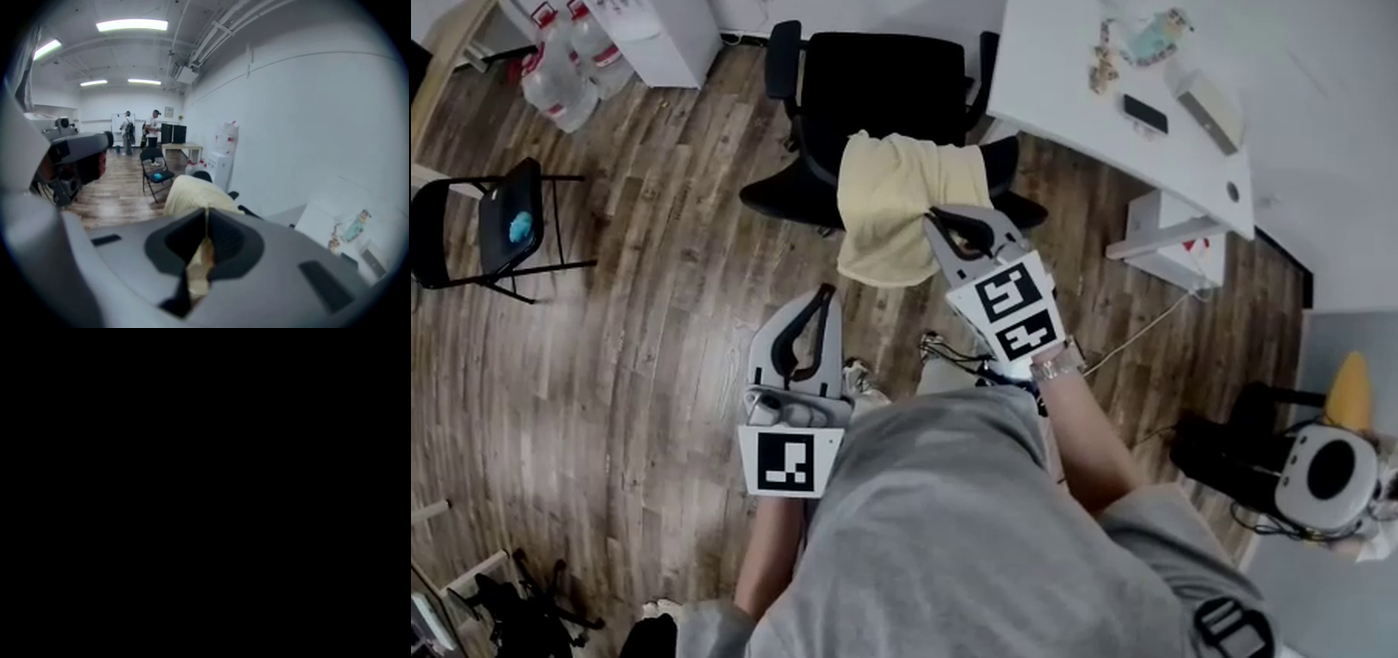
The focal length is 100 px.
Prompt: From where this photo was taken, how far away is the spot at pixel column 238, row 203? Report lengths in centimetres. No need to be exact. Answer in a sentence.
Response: The camera is separated from the spot at pixel column 238, row 203 by 138 cm.

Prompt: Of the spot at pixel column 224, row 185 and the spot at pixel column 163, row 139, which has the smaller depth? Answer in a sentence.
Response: Weighing the spot at pixel column 224, row 185 against the spot at pixel column 163, row 139 for camera distance, the nearer is the spot at pixel column 224, row 185.

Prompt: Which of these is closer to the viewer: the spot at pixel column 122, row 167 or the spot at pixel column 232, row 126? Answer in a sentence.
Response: Between the spot at pixel column 122, row 167 and the spot at pixel column 232, row 126, the lens is nearest to the spot at pixel column 232, row 126.

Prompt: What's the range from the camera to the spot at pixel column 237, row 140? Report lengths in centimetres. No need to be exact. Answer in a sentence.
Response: The camera is separated from the spot at pixel column 237, row 140 by 140 cm.

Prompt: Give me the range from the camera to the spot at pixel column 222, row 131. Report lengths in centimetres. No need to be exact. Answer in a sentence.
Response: The camera sees the spot at pixel column 222, row 131 at a depth of 135 cm.

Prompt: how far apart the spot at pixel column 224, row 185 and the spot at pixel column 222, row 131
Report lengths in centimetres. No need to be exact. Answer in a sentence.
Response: The spot at pixel column 222, row 131 lies at a distance from the spot at pixel column 224, row 185 of about 87 cm.

